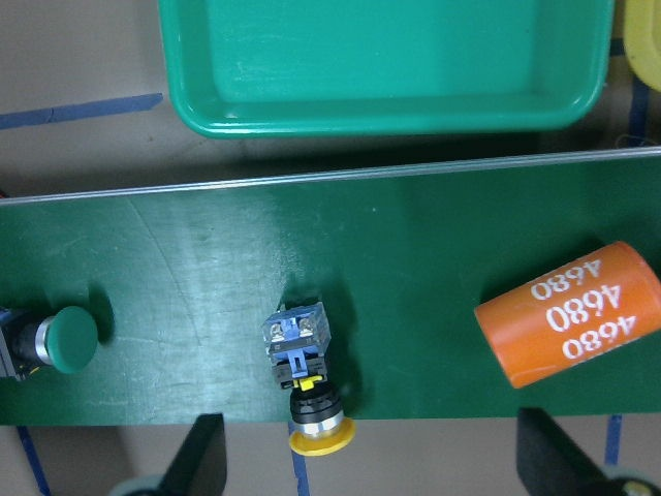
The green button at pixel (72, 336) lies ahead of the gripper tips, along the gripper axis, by 11.6 cm.
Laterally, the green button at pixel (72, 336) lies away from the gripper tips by 16.2 cm left.
